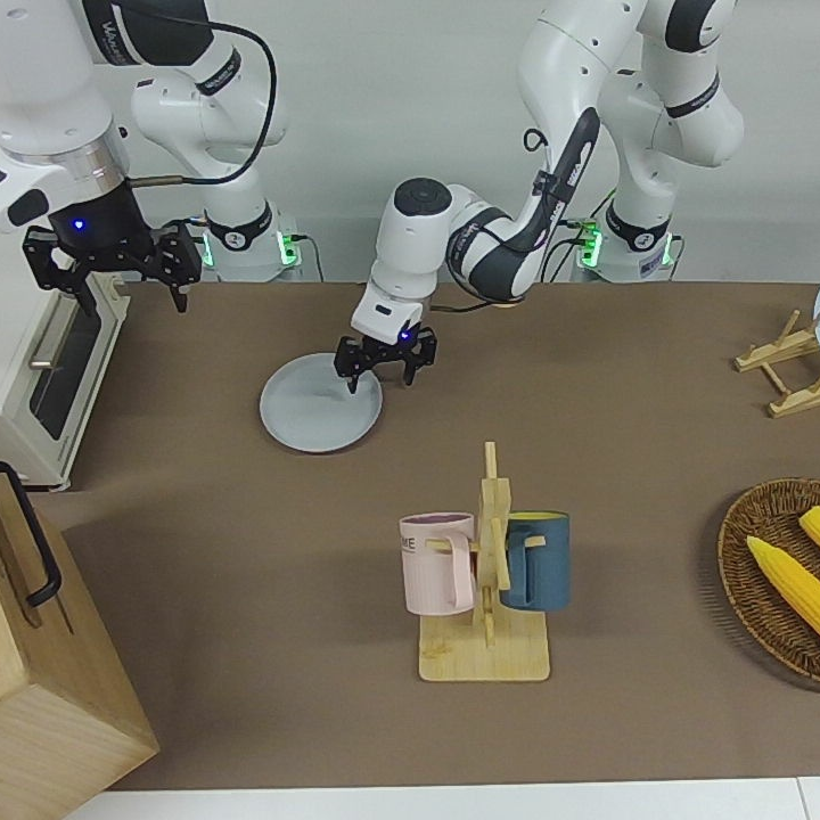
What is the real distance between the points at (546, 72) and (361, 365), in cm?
45.6
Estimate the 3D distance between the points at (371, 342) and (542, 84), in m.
0.399
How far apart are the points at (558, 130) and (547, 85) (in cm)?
5.2
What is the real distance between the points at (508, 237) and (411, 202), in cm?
13.0
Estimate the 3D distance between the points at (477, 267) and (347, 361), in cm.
24.3
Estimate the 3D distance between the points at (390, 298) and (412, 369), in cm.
19.1
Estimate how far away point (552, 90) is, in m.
0.822
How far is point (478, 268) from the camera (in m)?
0.878
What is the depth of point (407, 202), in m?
0.821
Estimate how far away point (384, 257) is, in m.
0.871
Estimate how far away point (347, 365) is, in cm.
100.3
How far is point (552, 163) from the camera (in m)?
0.841
